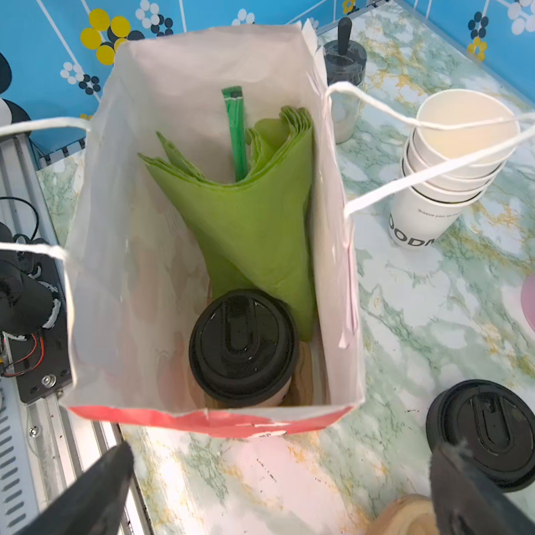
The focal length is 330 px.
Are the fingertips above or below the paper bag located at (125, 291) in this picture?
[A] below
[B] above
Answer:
A
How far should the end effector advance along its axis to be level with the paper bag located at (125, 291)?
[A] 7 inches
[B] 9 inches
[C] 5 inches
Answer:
C
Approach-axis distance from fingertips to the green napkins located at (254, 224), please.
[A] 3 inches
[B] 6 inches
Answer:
B
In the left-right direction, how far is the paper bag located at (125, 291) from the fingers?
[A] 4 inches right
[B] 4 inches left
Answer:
B
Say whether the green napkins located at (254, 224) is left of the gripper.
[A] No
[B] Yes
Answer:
B
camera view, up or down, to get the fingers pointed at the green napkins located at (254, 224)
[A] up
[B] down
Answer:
A
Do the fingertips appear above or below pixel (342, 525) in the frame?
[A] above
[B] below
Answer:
A
